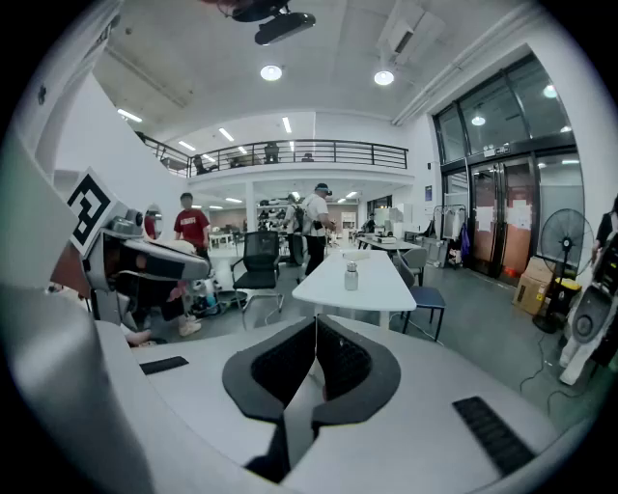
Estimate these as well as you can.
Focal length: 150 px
From the camera's viewpoint, the farther of the blue chair at (430, 298) and the cup at (351, 276) is the blue chair.
Looking at the spot at (278, 191) and the spot at (249, 323), the camera sits closer to the spot at (249, 323).
From the viewpoint of this photo, the spot at (297, 164) is 3.89 metres away.
The camera is separated from the spot at (323, 283) by 0.84 metres.
The camera sees the spot at (242, 205) at a depth of 4.46 metres.
The offset in depth of the spot at (264, 190) relative to the spot at (286, 307) is 2.68 metres.
From the cup at (351, 276) to the blue chair at (430, 298) it is 0.99 metres.
